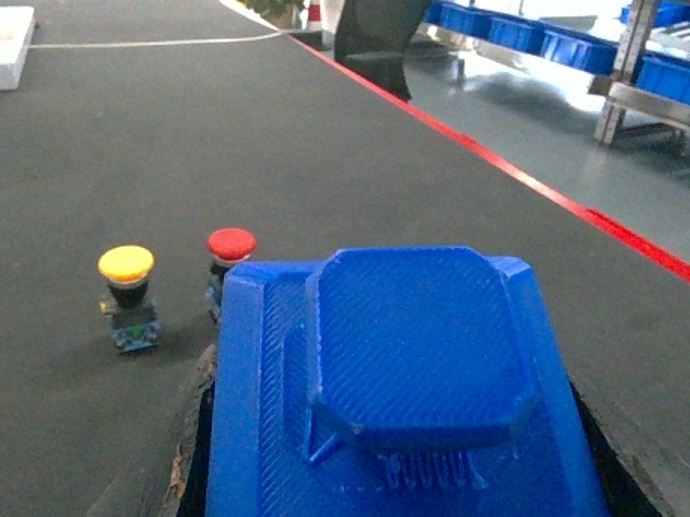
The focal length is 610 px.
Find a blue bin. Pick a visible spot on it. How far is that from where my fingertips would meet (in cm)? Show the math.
Where the fingertips would meet: at (370, 366), depth ≈ 10.0 cm
Blue bin: at (397, 430), depth ≈ 6.3 cm
Forward = object depth - fingertip depth = 6.3 - 10.0 = -3.7 cm
Right of the fingertips ≈ 0.0 cm
Down from the fingertips ≈ -0.2 cm
Distance = sqrt(forward^2 + right^2 + down^2) = sqrt((-3.7)^2 + 0.0^2 + (-0.2)^2) = 3.7 cm
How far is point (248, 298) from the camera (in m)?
0.080
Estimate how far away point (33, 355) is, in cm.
45.9
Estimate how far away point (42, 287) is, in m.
0.536
